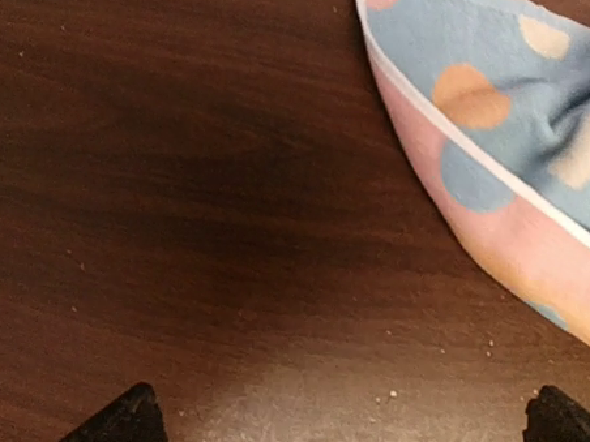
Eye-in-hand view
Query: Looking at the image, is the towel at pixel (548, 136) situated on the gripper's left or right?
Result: Right, as far as I can tell.
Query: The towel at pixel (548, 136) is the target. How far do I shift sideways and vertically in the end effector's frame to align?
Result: The gripper should go 0.109 meters to the right and 0.023 meters up.
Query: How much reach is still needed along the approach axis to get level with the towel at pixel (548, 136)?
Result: 0.149 meters along the approach axis.
